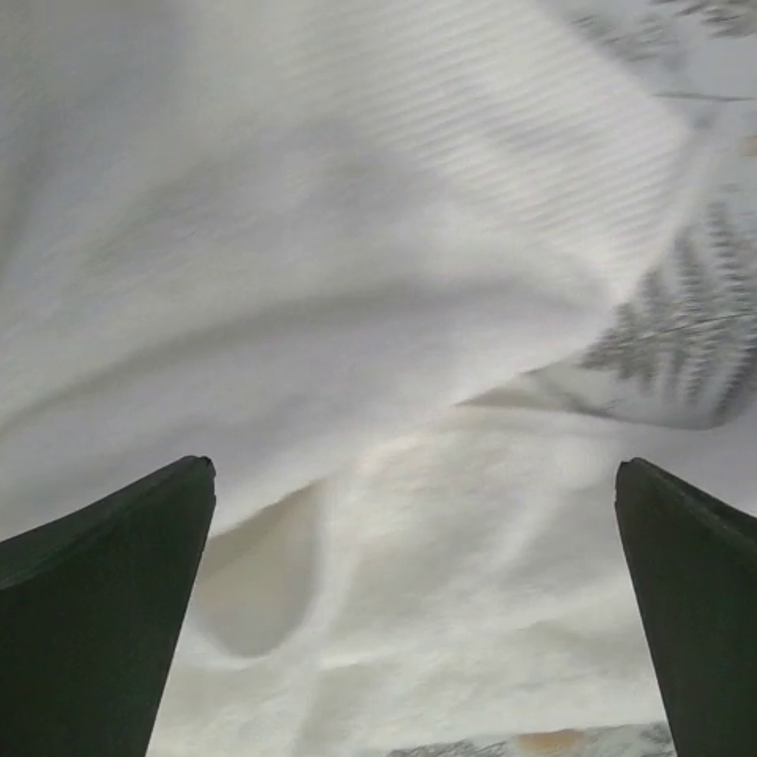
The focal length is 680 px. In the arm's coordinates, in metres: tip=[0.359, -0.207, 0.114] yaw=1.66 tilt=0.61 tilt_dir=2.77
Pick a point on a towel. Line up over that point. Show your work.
Towel: pixel (229, 229)
Going straight down, the gripper lands at: (328, 342)
Error right in the picture: about -0.031 m
Error up in the picture: about 0.042 m
Picture right, in the arm's axes = (cos(yaw), sin(yaw)) = (cos(1.66), sin(1.66)) = (-0.089, 0.996)
Picture up, in the arm's axes = (-sin(yaw), cos(yaw)) = (-0.996, -0.089)
Move = error right * picture right + error up * picture up = -0.031 * (-0.089, 0.996) + 0.042 * (-0.996, -0.089) = (-0.039, -0.035) m
Target = tip + move = (0.359, -0.207) + (-0.039, -0.035) = (0.320, -0.242) m
Length of the move = sqrt((-0.039)^2 + (-0.035)^2) = 0.052 m
Lined up already (within 0.02 m)? 0.052 >= 0.02, so no
